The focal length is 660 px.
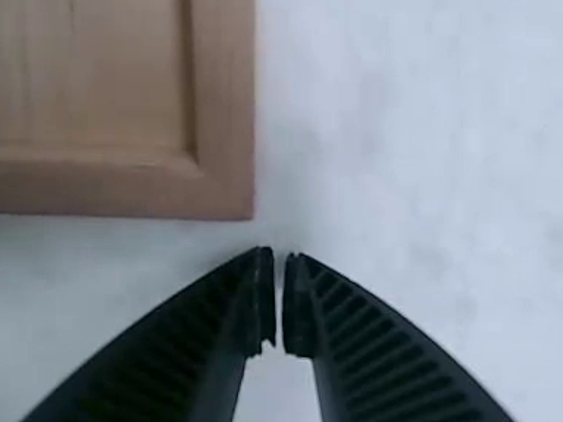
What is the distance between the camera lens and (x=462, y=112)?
0.370 feet

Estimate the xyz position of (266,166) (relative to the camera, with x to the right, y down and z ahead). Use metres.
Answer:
(-0.003, -0.008, 0.119)

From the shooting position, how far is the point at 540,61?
0.108 m

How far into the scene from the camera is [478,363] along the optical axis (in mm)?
135

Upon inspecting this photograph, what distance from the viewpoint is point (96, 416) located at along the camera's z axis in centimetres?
8.8

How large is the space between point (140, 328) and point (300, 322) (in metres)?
0.026

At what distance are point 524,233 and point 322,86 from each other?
1.85 inches

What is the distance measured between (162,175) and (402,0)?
1.96 inches

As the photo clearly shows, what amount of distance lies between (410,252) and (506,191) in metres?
0.021

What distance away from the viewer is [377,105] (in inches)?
4.45

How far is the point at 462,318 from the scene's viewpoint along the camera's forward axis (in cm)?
13.1

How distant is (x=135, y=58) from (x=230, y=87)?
16 mm

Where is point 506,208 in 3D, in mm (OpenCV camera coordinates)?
(41, -1, 120)

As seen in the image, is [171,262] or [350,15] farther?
[171,262]

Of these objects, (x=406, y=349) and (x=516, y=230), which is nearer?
(x=406, y=349)

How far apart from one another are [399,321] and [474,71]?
4.3 cm

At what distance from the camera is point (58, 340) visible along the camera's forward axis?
0.137 metres

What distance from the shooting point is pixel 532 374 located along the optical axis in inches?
5.36

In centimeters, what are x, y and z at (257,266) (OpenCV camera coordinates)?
(-0.4, 1.0, 11.8)

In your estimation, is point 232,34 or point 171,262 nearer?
point 232,34

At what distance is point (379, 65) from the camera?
110 millimetres
